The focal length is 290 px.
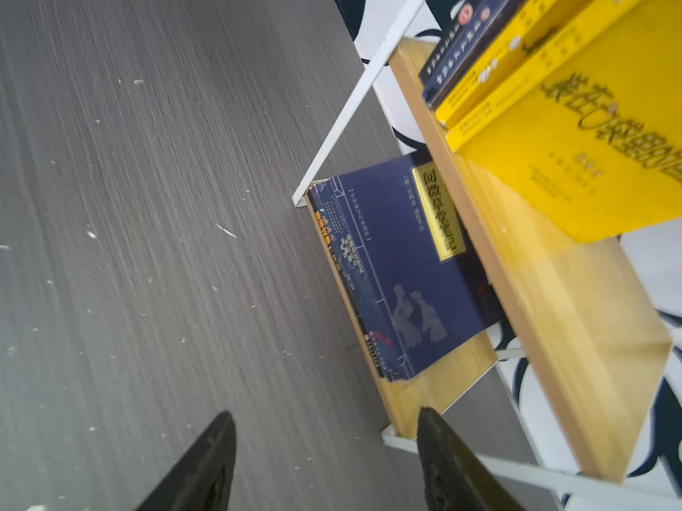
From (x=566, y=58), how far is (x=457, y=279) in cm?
20.4

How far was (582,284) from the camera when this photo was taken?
0.221 m

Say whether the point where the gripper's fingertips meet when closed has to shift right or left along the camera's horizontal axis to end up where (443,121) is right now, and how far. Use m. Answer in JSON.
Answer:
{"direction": "right", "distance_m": 0.070}

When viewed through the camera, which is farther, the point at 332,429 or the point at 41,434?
the point at 332,429

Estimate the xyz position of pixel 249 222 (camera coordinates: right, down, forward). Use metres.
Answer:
(-0.107, -0.035, 0.327)

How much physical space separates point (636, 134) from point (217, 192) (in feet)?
1.109

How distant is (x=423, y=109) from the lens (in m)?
0.193

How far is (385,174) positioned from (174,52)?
11.88 inches

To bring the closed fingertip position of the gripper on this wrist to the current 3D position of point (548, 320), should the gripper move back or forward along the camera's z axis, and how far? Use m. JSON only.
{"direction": "forward", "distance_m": 0.091}

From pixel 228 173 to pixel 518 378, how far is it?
526 millimetres

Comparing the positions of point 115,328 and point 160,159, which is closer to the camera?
point 115,328

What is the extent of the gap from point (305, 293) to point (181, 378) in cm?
14.4

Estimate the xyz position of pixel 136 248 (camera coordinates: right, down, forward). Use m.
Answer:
(-0.194, -0.006, 0.264)

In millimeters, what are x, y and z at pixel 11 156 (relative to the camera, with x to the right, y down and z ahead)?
(-288, -81, 239)

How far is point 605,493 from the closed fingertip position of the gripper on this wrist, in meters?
0.177

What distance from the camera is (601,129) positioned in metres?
0.164

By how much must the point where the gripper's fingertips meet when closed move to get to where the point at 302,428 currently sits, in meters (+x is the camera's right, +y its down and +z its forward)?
(-0.034, 0.112, 0.193)

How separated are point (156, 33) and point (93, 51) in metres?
0.078

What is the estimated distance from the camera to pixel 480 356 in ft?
1.281

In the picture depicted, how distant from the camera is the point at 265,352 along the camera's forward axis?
291mm

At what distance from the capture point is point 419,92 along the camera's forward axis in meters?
0.194

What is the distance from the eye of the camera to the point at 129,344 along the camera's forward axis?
24.0cm

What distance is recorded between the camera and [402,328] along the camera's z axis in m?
0.269

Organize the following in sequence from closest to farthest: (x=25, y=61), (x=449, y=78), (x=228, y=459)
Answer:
1. (x=228, y=459)
2. (x=449, y=78)
3. (x=25, y=61)

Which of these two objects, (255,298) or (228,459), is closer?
(228,459)

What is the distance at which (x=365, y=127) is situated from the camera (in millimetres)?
487

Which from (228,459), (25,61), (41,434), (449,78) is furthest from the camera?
(25,61)
